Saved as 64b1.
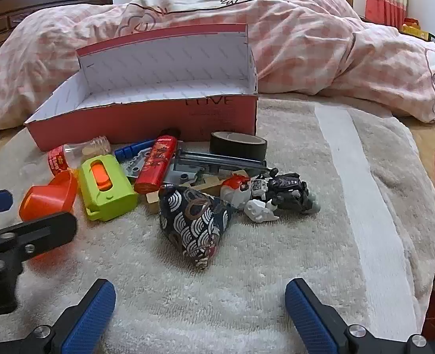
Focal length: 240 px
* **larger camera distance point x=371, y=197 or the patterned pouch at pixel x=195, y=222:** Point x=371, y=197
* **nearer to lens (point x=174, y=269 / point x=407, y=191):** Point x=174, y=269
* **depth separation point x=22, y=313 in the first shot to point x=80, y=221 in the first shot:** 6.2cm
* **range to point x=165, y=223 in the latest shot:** 12.9cm
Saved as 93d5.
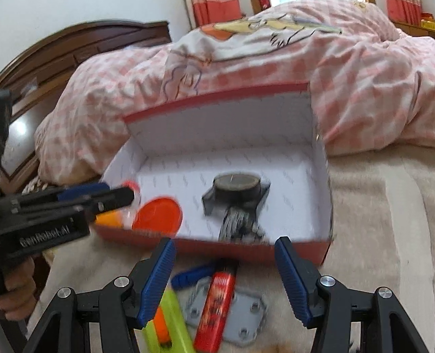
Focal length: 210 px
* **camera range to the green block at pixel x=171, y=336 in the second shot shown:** 12.6cm
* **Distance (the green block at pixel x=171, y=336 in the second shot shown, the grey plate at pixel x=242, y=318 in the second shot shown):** 5.9cm
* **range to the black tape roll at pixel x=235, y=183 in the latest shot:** 20.6cm
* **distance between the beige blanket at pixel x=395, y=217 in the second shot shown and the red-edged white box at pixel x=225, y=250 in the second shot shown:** 17.9cm
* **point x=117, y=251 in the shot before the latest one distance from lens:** 14.1cm
